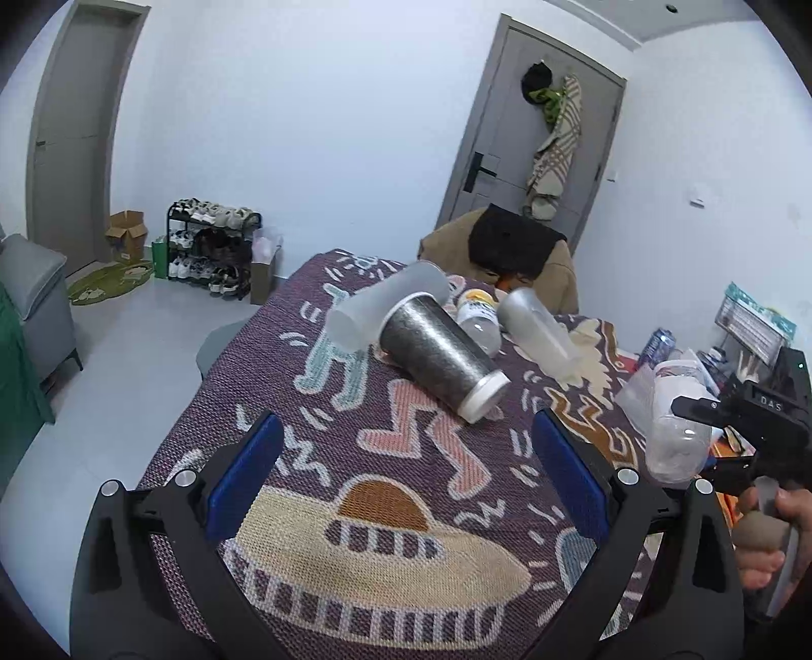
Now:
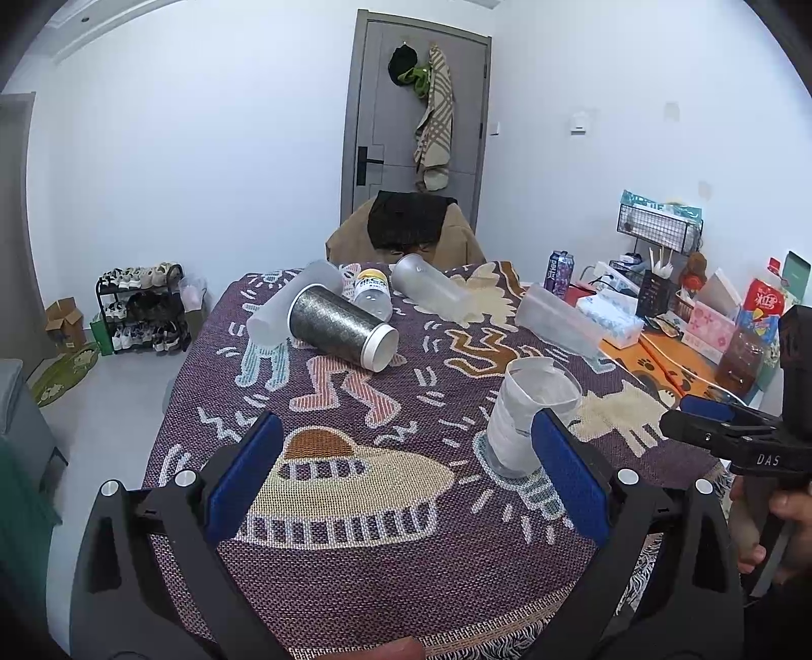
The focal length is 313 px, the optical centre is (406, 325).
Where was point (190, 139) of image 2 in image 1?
[303, 94]
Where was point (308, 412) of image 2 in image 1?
[380, 455]
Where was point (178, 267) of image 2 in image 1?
[258, 216]
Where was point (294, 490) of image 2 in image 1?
[342, 563]
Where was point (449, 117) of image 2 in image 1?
[571, 149]
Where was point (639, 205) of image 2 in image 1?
[742, 302]
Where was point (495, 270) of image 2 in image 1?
[598, 329]
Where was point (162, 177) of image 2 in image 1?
[265, 123]
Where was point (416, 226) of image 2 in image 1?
[519, 253]
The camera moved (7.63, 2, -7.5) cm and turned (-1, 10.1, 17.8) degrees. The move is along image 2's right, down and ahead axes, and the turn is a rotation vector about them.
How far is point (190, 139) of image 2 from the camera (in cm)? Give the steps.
Match in image 1: (303, 94)
Lens distortion: too large to triangulate
Depth ≈ 122.4 cm
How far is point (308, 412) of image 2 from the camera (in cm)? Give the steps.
Match in image 1: (380, 455)
Lens distortion: too large to triangulate
Depth ≈ 32.3 cm
